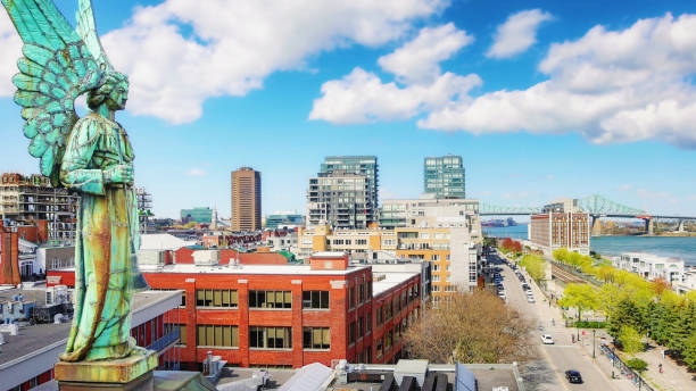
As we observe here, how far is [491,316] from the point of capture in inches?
2336

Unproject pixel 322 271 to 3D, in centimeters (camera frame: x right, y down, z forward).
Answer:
(-217, 641, 4578)

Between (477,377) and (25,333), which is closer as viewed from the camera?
(25,333)

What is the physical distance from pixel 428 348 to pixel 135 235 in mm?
46339

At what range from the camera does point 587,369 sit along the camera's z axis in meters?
68.0

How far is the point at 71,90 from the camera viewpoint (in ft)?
44.9

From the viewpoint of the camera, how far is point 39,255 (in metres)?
66.7

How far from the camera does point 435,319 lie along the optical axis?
57719mm

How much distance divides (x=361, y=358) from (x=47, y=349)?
3114 centimetres

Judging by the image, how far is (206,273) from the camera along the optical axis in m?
45.3

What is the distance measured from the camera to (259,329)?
44.6 meters

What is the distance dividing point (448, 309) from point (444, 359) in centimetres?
921

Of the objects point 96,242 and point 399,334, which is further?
point 399,334

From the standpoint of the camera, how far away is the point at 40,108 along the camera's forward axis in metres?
13.2

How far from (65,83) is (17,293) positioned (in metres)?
30.2

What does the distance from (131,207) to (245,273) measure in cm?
3143

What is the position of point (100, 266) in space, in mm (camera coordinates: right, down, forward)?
(-6132, 1762, 13398)

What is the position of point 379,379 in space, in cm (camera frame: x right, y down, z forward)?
(189, 1112, 3272)

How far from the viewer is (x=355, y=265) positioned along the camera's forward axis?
55.5 m

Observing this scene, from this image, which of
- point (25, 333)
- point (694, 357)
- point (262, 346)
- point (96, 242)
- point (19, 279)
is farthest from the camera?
point (694, 357)

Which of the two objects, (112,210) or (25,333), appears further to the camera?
(25,333)

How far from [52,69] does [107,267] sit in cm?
504

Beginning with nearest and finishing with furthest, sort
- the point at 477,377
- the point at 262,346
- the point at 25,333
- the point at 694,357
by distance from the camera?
the point at 25,333 → the point at 477,377 → the point at 262,346 → the point at 694,357
